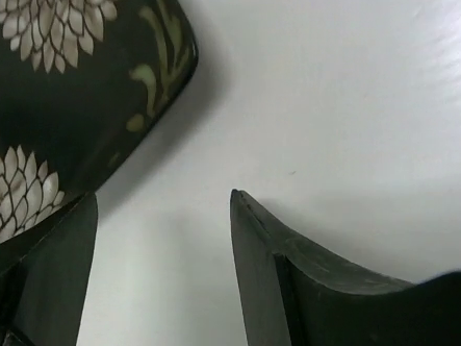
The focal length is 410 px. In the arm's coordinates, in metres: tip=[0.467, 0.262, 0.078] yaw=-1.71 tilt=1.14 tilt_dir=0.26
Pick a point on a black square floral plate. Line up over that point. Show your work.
Black square floral plate: at (62, 52)
Where the gripper would land: (216, 200)
Error right in the picture ~ -0.093 m
Error up in the picture ~ 0.083 m
Picture right, in the arm's axes = (cos(yaw), sin(yaw)) = (cos(-1.71), sin(-1.71)) = (-0.139, -0.990)
Picture up, in the arm's axes = (-sin(yaw), cos(yaw)) = (0.990, -0.139)
Move = error right * picture right + error up * picture up = -0.093 * (-0.139, -0.990) + 0.083 * (0.990, -0.139) = (0.095, 0.081) m
Goal = tip + move = (0.467, 0.262) + (0.095, 0.081) = (0.562, 0.343) m
Length of the move = sqrt(0.095**2 + 0.081**2) = 0.125 m
Lined up to begin with (within 0.02 m)? 0.125 >= 0.02, so no
